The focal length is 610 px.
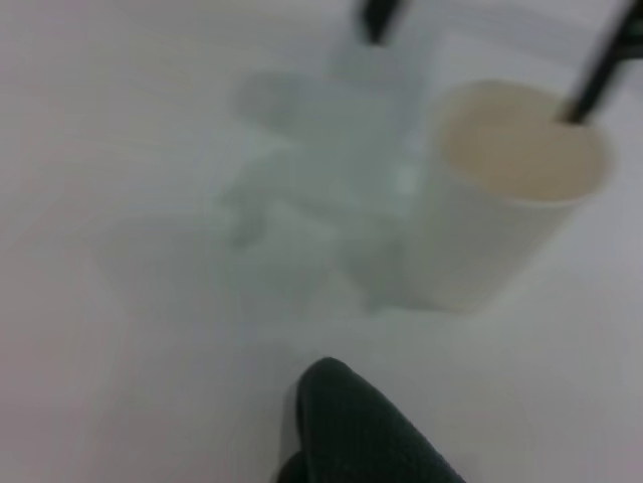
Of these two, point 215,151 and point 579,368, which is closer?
point 579,368

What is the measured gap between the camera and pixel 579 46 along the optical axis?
437 millimetres

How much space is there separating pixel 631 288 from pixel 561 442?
0.098 m

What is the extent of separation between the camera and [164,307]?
0.258 metres

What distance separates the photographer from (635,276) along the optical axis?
30.4 centimetres

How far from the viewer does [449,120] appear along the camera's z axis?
0.244 meters

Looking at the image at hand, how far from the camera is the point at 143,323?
0.251m

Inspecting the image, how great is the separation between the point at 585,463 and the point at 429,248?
0.101 meters

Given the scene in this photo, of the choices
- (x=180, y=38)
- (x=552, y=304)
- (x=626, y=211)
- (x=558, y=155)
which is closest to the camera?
(x=558, y=155)

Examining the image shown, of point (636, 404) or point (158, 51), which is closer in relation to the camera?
point (636, 404)

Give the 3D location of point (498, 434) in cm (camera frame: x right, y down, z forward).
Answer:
(7.2, 7.4, 24.1)

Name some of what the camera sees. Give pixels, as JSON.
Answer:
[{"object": "cup", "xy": [502, 192]}, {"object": "rag", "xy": [352, 434]}]

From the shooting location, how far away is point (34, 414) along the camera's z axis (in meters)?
0.222

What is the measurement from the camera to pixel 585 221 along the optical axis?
324 mm

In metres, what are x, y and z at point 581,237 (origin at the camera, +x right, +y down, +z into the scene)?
(0.136, -0.003, 0.316)

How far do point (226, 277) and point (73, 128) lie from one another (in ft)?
0.406

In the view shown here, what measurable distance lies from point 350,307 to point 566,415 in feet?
0.320

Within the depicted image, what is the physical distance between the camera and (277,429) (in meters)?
0.230
